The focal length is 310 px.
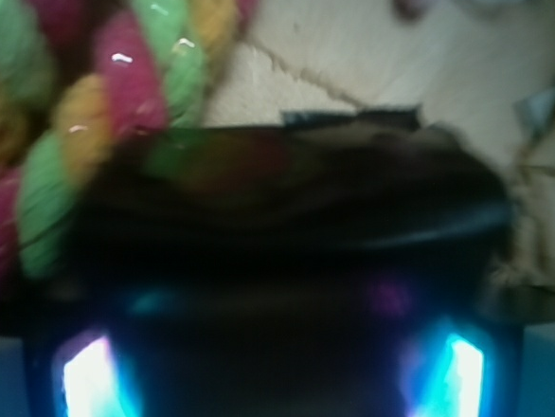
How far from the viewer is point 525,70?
7.0 centimetres

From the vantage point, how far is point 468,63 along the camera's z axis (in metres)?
0.067

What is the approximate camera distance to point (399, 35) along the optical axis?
0.210 feet

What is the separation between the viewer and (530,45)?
0.069 metres

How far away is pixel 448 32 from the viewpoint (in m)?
0.066

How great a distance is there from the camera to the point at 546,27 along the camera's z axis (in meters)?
0.069

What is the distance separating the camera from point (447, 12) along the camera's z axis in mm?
65
